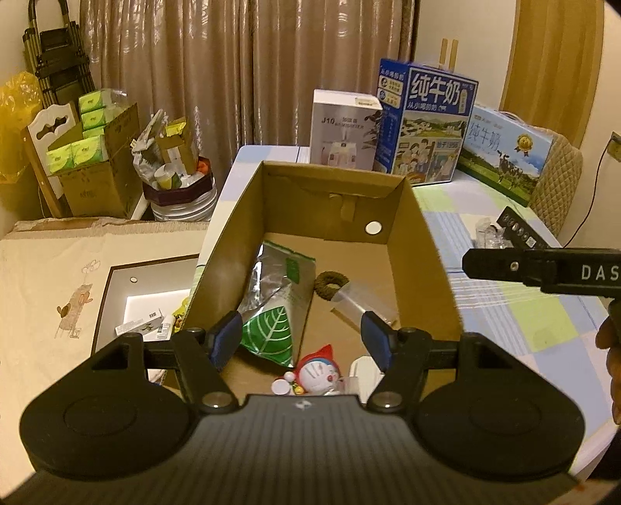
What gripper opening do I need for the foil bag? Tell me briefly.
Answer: Measured across, the foil bag comes to 8.2 centimetres.
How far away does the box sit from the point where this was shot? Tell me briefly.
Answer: The box sits 30.6 centimetres from the camera.
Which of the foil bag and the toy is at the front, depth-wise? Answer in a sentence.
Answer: Between the foil bag and the toy, the one closer to the camera is the toy.
